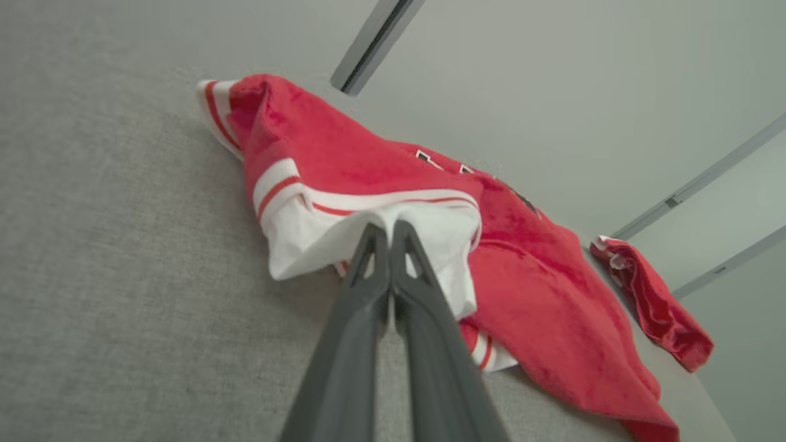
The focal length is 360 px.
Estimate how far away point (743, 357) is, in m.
1.00
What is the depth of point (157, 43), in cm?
22.2
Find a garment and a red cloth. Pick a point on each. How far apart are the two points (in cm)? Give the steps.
Garment: pixel (330, 174), depth ≈ 17.6 cm
Red cloth: pixel (670, 326), depth ≈ 42.1 cm
Gap in the image plane ≈ 39.2 cm
Depth gap = 42.1 − 17.6 = 24.5 cm
Distance = √(gap in the image plane² + depth gap²) = √(39.2² + 24.5²) = 46.2 cm
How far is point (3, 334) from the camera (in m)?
0.09
